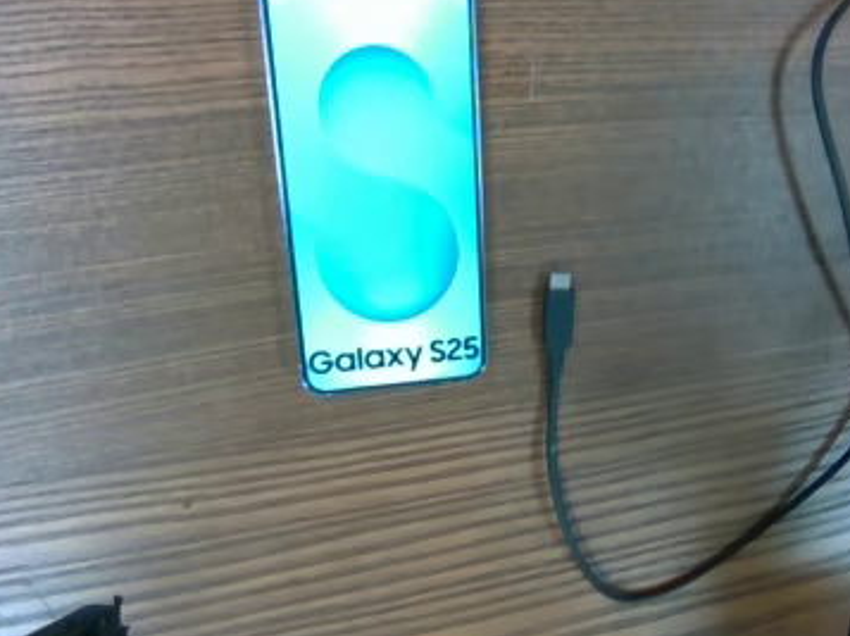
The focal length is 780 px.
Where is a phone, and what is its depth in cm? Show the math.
Location: (370, 29)
Endpoints: (279, 177), (478, 167)
Size in pixels = sqrt((478 - 279)^2 + (177 - 167)^2) = 199 px
Actual size ≈ 6.9 cm
Depth = focal length * actual size / size in pixels = 780 * 6.9 / 199 = 27.0 cm
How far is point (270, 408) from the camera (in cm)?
28.9
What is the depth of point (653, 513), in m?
0.352
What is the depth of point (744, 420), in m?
0.352
